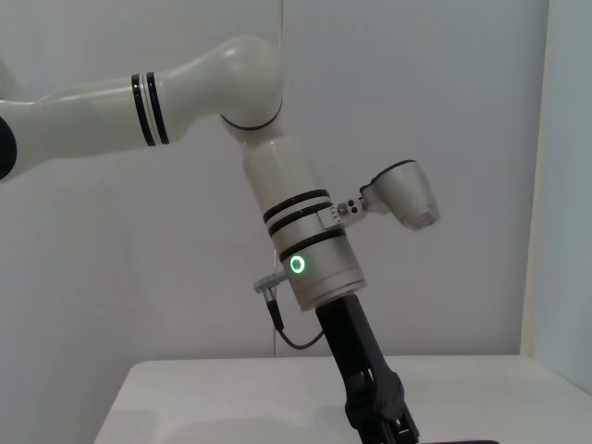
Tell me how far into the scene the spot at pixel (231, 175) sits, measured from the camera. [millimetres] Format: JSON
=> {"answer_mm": 774}
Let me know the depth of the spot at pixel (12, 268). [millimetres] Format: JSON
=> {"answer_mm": 748}
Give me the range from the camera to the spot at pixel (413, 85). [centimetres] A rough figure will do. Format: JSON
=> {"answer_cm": 79}
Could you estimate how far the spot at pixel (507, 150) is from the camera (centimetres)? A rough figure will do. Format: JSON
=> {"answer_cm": 83}
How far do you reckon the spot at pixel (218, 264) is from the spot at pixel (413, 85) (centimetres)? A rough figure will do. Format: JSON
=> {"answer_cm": 37}
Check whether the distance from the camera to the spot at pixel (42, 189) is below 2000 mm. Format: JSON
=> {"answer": true}
